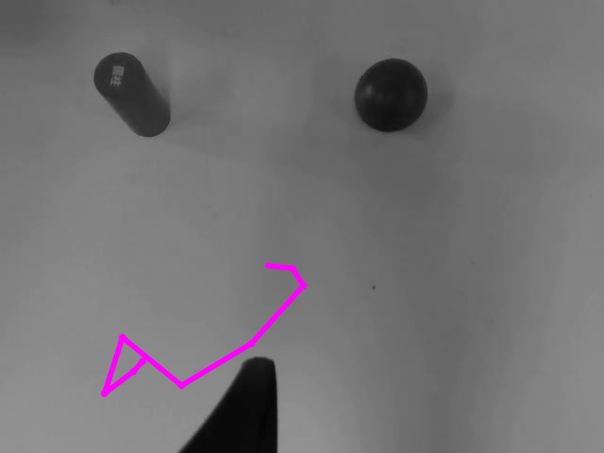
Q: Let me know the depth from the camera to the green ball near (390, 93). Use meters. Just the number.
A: 0.346
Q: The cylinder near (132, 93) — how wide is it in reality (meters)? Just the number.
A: 0.027
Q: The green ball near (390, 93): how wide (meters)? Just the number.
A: 0.044
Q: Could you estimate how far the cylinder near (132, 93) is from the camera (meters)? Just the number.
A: 0.329
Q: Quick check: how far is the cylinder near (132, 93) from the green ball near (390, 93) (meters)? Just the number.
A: 0.150
